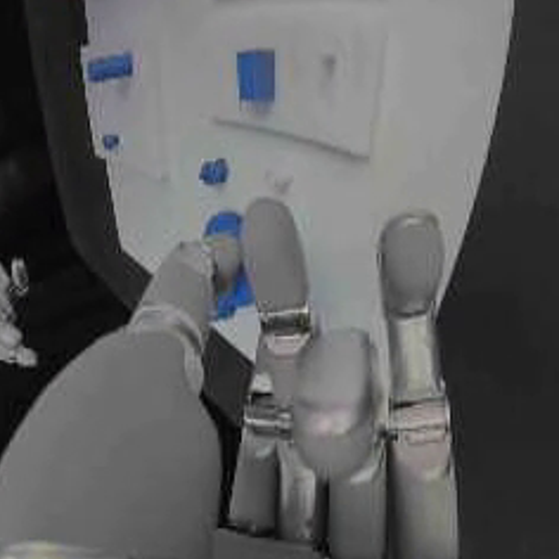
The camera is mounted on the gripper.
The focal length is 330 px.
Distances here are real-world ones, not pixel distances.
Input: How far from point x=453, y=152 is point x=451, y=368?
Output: About 97 millimetres.
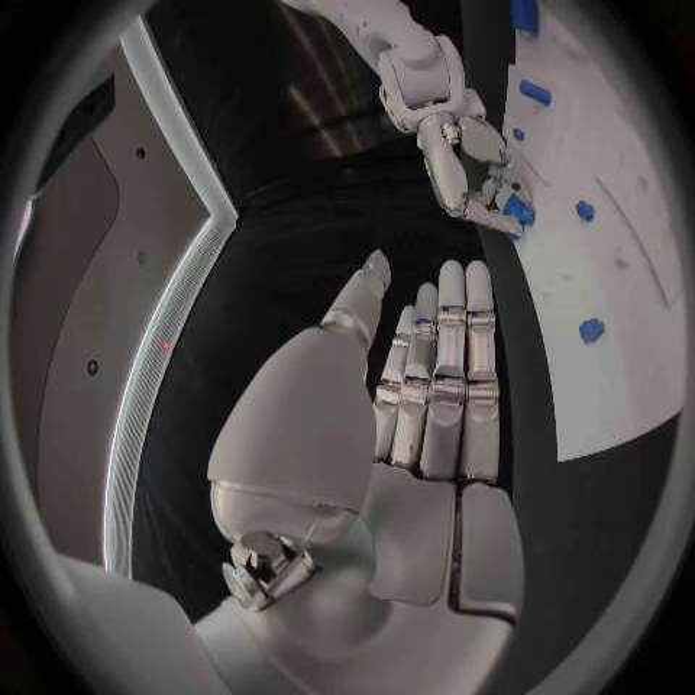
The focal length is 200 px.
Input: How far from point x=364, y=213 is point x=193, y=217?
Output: About 1231 millimetres.
